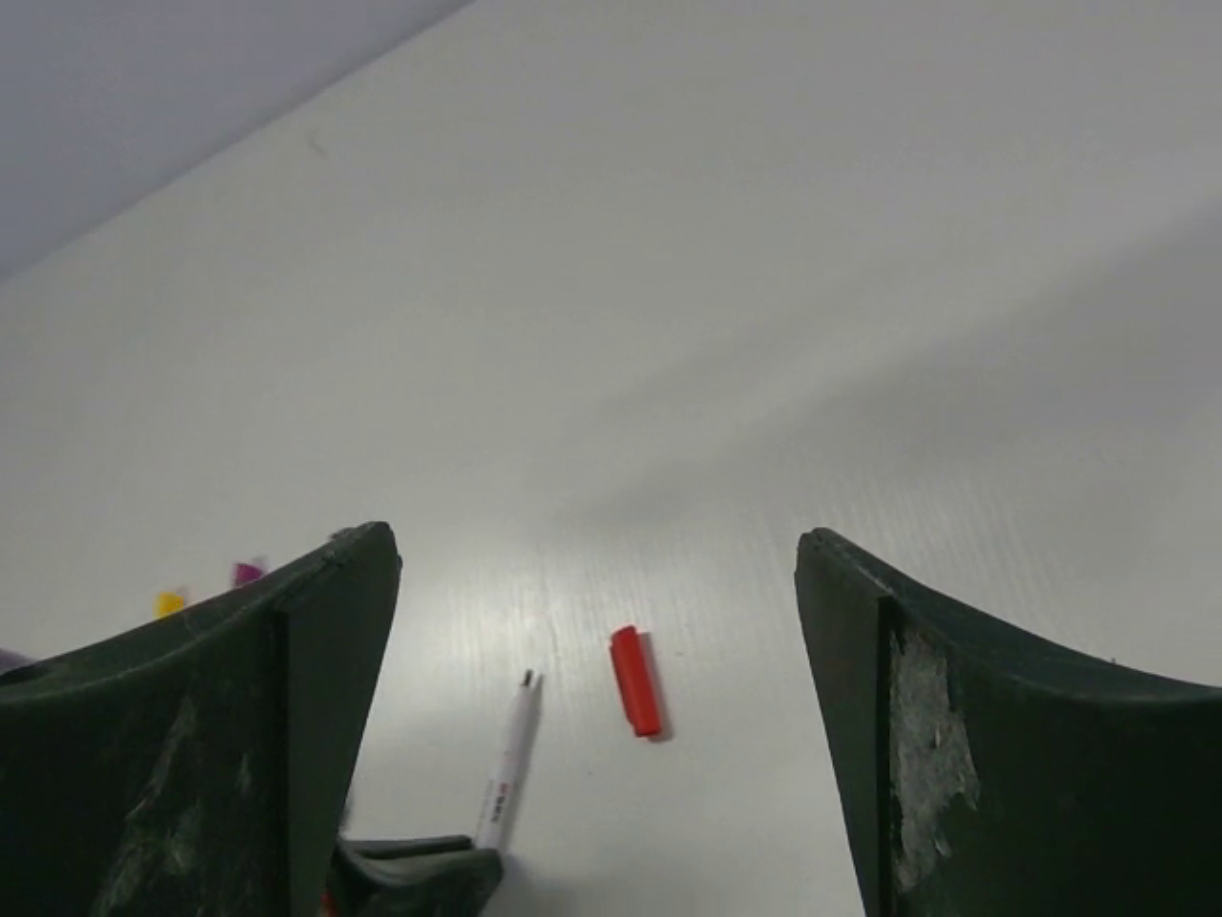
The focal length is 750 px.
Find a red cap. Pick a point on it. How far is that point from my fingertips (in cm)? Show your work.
Where the fingertips would meet: at (610, 538), depth: about 14.9 cm
Red cap: at (631, 663), depth: about 29.6 cm
Ahead = object depth - fingertip depth = 29.6 - 14.9 = 14.7 cm
Right of the fingertips: about 0.5 cm
Down from the fingertips: about 6.6 cm
Total distance = sqrt(ahead^2 + right^2 + down^2) = sqrt(14.7^2 + 0.5^2 + 6.6^2) = 16.1 cm
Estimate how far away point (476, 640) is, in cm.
33.9
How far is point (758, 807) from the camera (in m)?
0.266
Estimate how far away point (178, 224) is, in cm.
59.8
